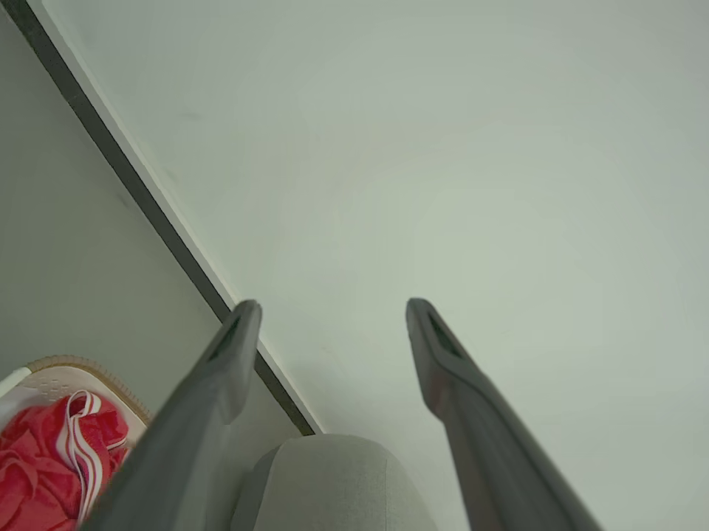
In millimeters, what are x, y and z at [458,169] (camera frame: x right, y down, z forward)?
(173, -160, 622)

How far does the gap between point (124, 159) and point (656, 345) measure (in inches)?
44.49

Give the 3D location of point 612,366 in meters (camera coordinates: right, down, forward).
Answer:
(0.571, 0.226, 0.813)

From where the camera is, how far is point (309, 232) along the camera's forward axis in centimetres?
69.6

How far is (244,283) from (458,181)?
475 millimetres

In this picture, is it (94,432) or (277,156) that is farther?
(277,156)

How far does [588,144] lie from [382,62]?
0.35 meters

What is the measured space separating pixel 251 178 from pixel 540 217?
520 mm

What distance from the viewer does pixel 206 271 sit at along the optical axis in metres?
0.74

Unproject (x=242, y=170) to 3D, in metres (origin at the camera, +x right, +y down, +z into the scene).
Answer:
(-0.202, -0.172, 0.641)

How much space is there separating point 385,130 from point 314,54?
0.509 feet

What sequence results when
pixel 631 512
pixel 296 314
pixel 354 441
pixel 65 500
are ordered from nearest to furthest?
pixel 65 500 → pixel 354 441 → pixel 296 314 → pixel 631 512

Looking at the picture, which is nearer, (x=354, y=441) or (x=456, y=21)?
(x=456, y=21)

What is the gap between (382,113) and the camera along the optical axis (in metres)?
0.58

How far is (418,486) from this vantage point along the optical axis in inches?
43.71

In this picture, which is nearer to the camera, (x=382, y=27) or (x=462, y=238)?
(x=382, y=27)

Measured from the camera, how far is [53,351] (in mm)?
453

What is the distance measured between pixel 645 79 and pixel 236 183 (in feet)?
2.15

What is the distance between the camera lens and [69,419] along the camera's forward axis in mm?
345

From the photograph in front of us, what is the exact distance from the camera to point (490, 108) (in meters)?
0.57

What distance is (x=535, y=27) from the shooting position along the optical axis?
51.8 cm

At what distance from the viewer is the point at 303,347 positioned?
0.85 m

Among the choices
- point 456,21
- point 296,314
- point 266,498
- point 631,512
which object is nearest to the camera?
point 456,21
